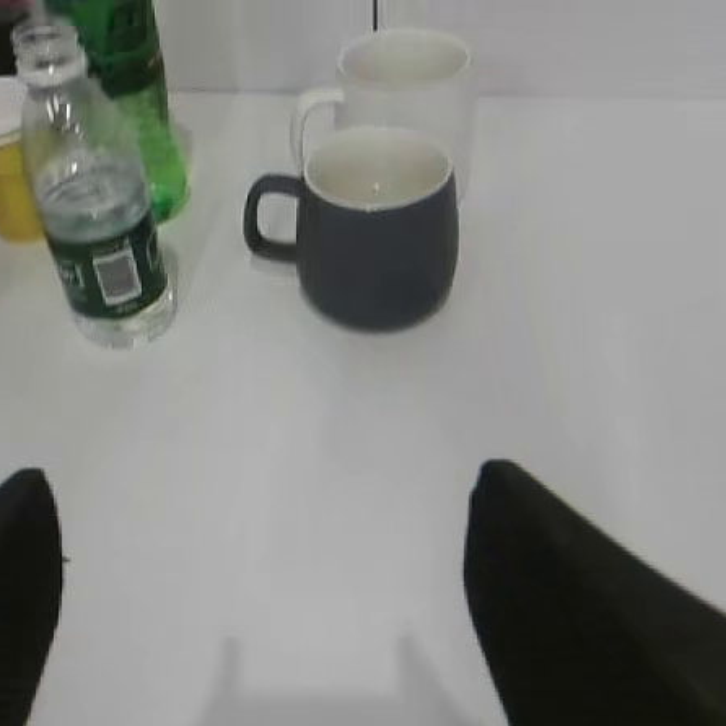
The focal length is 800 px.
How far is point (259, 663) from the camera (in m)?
0.315
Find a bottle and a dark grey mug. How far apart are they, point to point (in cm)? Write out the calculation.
Bottle: pixel (83, 163), depth ≈ 36.9 cm
Dark grey mug: pixel (373, 251), depth ≈ 38.8 cm
Offset in the image plane ≈ 14.1 cm
Depth offset = 38.8 - 36.9 = 1.9 cm
Distance = √(offset in the image plane² + depth offset²) = √(14.1² + 1.9²) = 14.2 cm
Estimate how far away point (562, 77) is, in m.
0.565
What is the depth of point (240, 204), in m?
0.521
